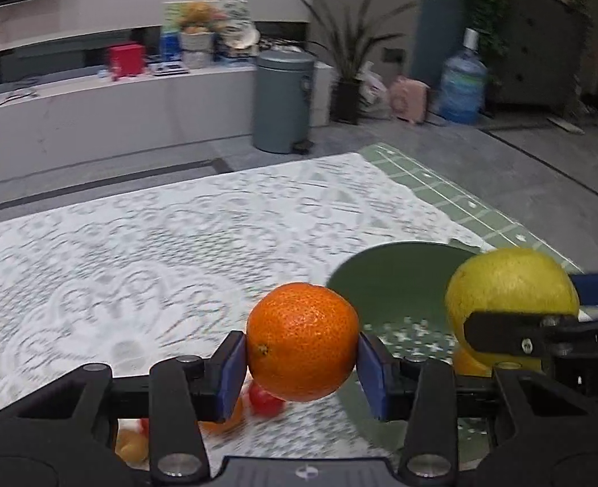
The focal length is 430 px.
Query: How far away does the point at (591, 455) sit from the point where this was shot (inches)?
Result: 2.1 inches
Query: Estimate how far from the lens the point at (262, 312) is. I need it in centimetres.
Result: 14.4 centimetres
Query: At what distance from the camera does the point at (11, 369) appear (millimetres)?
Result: 299 millimetres
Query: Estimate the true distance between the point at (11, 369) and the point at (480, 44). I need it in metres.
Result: 2.786 metres
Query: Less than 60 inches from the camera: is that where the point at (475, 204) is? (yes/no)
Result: yes
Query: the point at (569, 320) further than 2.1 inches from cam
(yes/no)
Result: yes
